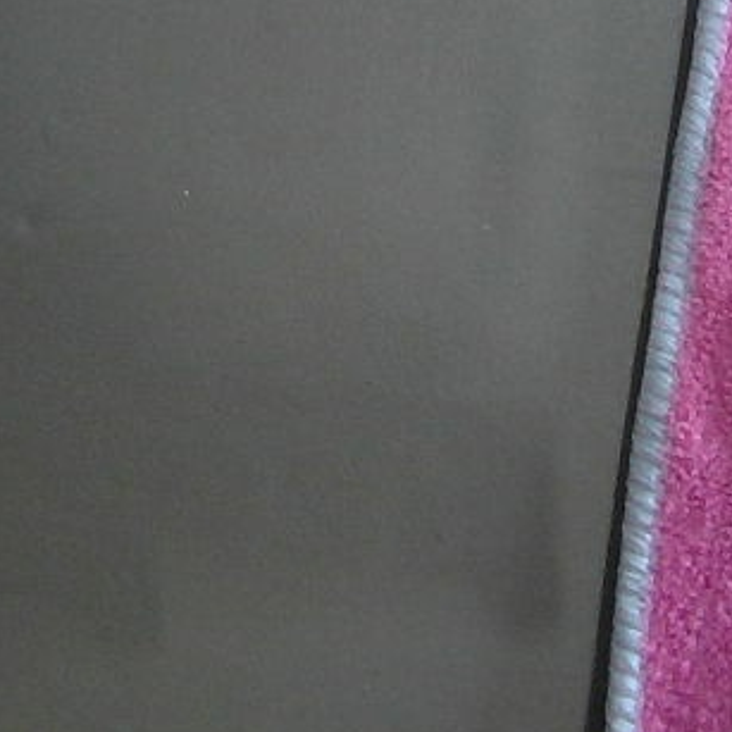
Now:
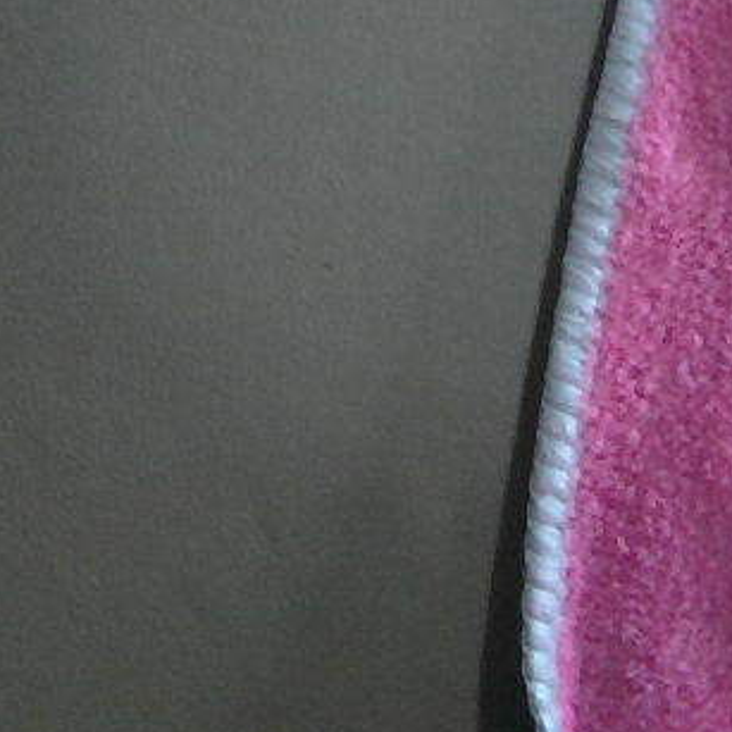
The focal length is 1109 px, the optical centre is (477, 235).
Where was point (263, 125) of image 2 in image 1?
[384, 432]
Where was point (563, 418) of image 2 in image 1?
[629, 656]
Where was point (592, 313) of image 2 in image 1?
[646, 570]
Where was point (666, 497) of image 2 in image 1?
[713, 713]
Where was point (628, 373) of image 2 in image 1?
[677, 615]
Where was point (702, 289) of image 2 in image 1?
[731, 543]
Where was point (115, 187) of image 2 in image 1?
[273, 490]
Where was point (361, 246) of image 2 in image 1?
[464, 524]
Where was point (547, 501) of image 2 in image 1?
[619, 724]
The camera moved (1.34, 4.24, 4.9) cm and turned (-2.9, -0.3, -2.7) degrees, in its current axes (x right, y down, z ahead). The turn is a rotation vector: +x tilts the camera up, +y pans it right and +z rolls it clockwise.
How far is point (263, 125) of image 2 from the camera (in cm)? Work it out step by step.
In image 1: (384, 432)
Lens distortion: small
Corrected for the turn = (384, 432) rotated by (2.9, 0.3, 2.7) degrees = (383, 370)
Disparity in y = 370 − 125 = 245 px
Pixels from centre = 370 − 235 = 135 px
Depth = (focal length × move down − pixels from centre × move ahead) ÷ disparity = (1109 × 4.24 − 135 × 4.9) ÷ 245 = (4702.16 − 661.5) ÷ 245 = 4040.66 ÷ 245 = 16.5 cm
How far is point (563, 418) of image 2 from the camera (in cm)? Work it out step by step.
In image 1: (629, 656)
Lens distortion: small
Corrected for the turn = (629, 656) rotated by (2.9, 0.3, 2.7) degrees = (614, 600)
Disparity in y = 600 − 418 = 182 px
Pixels from centre = 600 − 235 = 365 px
Depth = (focal length × move down − pixels from centre × move ahead) ÷ disparity = (1109 × 4.24 − 365 × 4.9) ÷ 182 = (4702.16 − 1788.5) ÷ 182 = 2913.66 ÷ 182 = 16.0 cm
